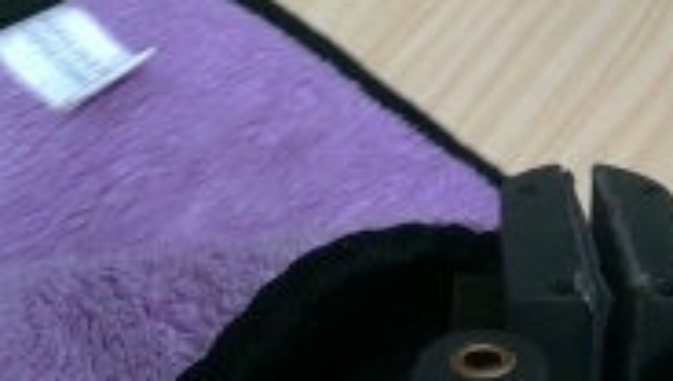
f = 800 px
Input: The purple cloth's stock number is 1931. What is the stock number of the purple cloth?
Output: 1931
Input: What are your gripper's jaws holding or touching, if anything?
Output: Apparently the edge of the purple cloth, though it's hard to be sure.
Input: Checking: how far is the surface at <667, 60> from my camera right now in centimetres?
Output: 23.4 centimeters
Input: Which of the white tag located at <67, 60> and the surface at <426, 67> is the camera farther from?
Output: the surface at <426, 67>
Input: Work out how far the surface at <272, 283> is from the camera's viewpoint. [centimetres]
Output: 14.4 centimeters
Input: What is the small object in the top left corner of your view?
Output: It is a white label with faint printing on it.
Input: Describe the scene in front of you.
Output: A fluffy purple cloth with black edging lies on a pale surface with a wood grain. A white label sticks out from the cloth, and the dark jaws of a gripper are at the lower right. The picture is rather blurry.
